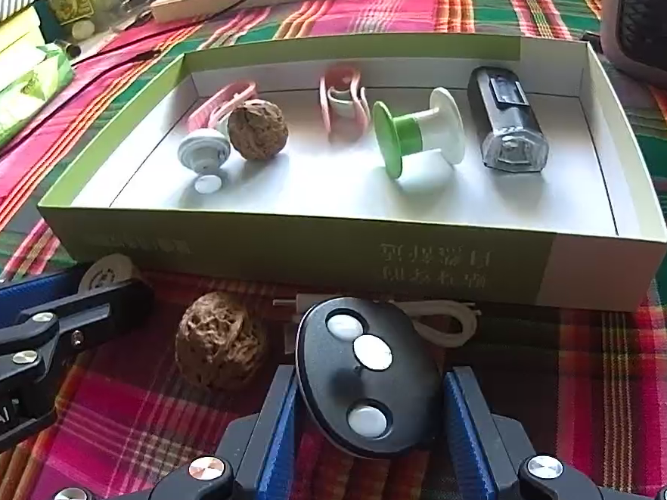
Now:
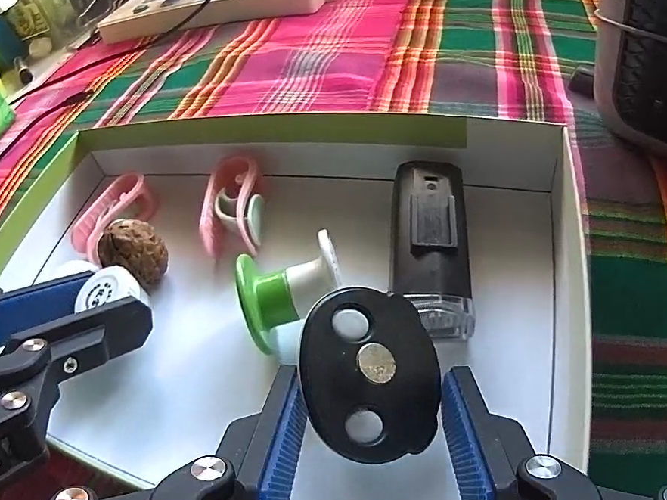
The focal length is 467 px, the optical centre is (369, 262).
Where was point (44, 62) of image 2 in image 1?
[89, 40]
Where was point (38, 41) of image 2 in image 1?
[81, 24]
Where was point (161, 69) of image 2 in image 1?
[228, 34]
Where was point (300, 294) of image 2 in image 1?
[426, 127]
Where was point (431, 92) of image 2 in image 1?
hidden
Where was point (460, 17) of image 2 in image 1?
[486, 1]
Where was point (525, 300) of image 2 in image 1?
[575, 155]
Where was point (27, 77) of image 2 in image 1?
[75, 51]
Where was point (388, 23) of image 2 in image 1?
[427, 3]
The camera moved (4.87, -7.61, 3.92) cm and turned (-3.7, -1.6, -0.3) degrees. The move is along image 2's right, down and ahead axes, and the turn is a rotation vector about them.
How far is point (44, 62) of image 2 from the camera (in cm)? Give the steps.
Match in image 1: (89, 40)
Lens distortion: too large to triangulate
Depth ≈ 43.5 cm
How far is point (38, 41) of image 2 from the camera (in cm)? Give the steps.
Match in image 1: (81, 24)
Lens distortion: too large to triangulate
Depth ≈ 43.9 cm
